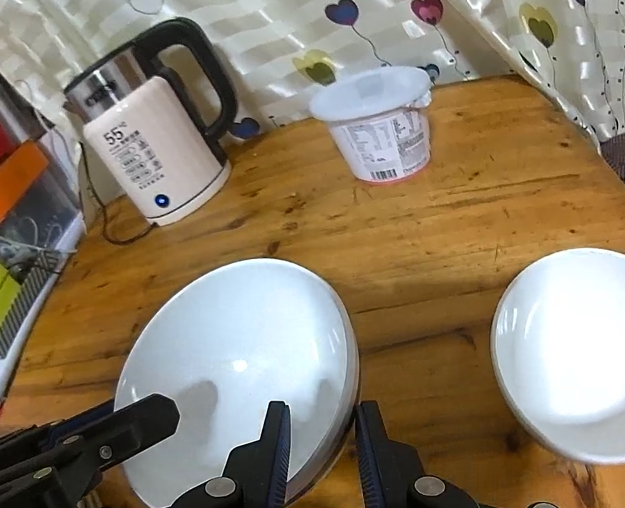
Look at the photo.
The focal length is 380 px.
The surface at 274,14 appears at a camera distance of 49.6 cm.
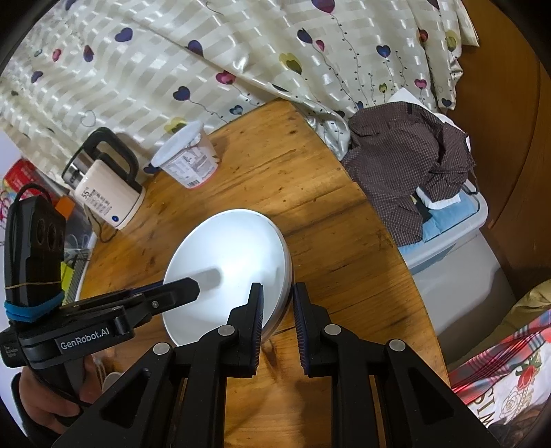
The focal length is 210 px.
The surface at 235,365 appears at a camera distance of 6.3 cm.
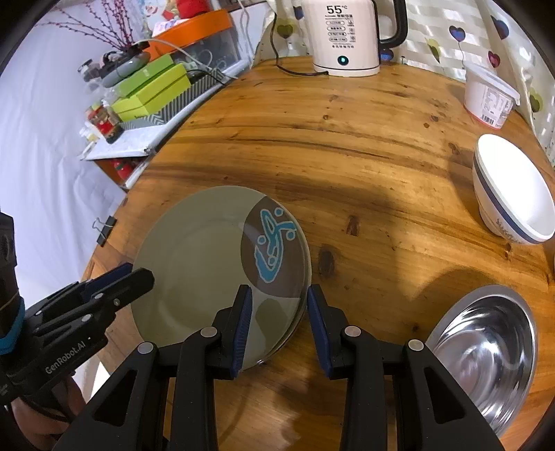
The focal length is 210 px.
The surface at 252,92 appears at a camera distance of 34.1 cm.
